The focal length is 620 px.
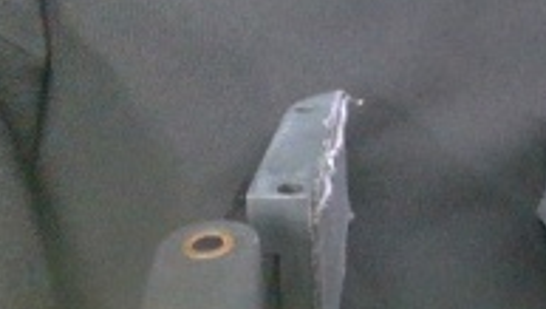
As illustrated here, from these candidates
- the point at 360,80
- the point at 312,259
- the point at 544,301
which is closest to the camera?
the point at 312,259

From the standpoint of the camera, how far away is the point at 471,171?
11.3 cm

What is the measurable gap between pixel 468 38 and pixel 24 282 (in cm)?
9.5

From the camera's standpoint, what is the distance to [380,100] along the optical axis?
4.90 inches

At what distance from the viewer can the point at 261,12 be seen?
5.50 inches

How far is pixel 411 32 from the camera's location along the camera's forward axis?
0.132 meters

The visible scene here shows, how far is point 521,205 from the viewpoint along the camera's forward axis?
0.354 ft

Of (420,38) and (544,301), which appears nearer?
(544,301)

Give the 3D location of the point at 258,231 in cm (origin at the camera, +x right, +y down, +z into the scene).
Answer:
(-0.1, 0.9, 7.5)

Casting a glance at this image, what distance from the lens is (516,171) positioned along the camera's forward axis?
0.365 ft

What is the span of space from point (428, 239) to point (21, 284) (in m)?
0.067

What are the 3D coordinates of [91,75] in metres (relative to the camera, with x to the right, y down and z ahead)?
(-0.038, -0.017, 0.141)

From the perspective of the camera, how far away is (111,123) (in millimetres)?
134

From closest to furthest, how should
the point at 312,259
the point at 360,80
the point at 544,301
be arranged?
the point at 312,259, the point at 544,301, the point at 360,80

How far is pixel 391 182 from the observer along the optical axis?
11.5 cm

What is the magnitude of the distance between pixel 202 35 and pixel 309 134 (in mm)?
58

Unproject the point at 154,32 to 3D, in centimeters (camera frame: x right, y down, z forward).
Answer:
(-2.5, -2.7, 14.1)

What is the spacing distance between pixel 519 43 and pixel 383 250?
0.057 m

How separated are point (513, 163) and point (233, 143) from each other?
54mm

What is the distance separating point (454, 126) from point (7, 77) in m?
0.093

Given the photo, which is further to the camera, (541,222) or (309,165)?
(541,222)

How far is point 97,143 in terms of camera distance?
0.133 meters

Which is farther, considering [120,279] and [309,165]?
[120,279]
